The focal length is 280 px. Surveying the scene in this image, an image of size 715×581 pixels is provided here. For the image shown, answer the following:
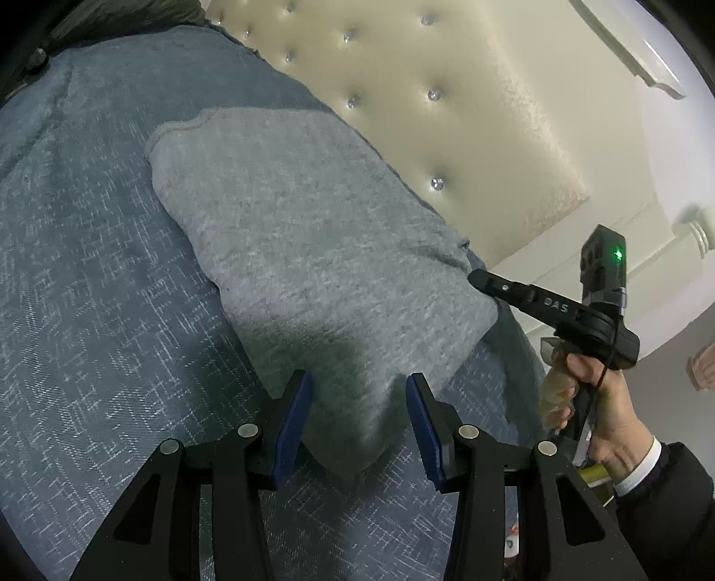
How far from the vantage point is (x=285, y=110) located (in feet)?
0.742

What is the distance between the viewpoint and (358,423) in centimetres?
11.7

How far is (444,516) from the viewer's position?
0.506 feet

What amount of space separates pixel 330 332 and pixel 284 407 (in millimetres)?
51

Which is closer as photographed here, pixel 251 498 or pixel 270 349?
pixel 251 498

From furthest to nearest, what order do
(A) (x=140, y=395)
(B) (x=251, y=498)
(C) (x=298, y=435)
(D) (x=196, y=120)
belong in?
(D) (x=196, y=120), (A) (x=140, y=395), (C) (x=298, y=435), (B) (x=251, y=498)

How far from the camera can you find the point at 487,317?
0.206 meters

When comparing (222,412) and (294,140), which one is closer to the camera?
(222,412)

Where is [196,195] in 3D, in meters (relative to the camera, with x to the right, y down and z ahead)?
(-0.104, -0.070, 0.147)

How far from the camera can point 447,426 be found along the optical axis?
0.076m

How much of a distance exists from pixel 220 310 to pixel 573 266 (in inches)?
16.74

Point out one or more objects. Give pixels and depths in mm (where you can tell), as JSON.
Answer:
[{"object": "cream tufted headboard", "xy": [447, 90], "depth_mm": 277}, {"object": "blue bedspread", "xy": [90, 313]}, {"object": "grey folded garment", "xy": [313, 233], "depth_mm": 165}]

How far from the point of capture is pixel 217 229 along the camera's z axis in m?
0.138

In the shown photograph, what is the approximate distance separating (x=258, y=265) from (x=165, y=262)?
7.6 centimetres

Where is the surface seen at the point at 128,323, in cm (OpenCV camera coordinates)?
(-13.2, 1.1, 11.9)

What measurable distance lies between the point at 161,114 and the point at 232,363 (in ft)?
1.008

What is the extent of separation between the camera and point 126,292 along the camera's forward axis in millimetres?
124

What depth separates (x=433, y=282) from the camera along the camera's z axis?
18.7 centimetres
